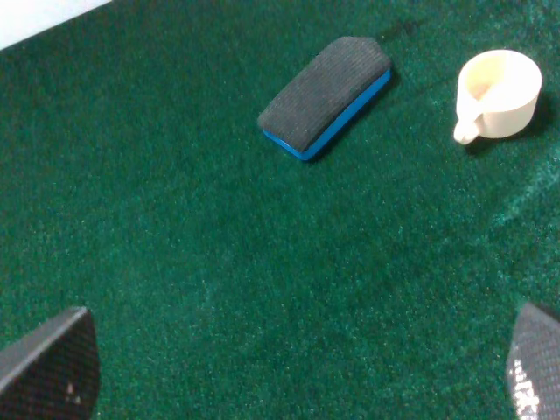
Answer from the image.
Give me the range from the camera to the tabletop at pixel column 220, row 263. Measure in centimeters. The tabletop at pixel column 220, row 263 sits about 38.1 cm away.
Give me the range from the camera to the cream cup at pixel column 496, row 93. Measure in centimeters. The cream cup at pixel column 496, row 93 sits about 39.1 cm away.
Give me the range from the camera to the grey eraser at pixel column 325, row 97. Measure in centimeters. The grey eraser at pixel column 325, row 97 sits about 40.8 cm away.
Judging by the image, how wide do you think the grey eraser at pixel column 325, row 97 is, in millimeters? Somewhere near 57 mm.
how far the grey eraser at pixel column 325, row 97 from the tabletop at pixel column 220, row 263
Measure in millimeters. About 150 mm apart.
